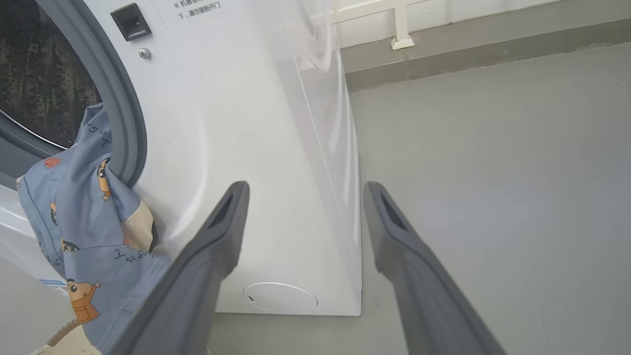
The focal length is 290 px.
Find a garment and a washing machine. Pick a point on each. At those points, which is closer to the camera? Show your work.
Garment: at (89, 216), depth ≈ 28.4 cm
Washing machine: at (165, 24), depth ≈ 16.9 cm
Depths: 16.9 < 28.4
Closer: washing machine
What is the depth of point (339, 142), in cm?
37.7
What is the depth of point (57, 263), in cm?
29.4
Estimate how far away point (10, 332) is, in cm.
54.9
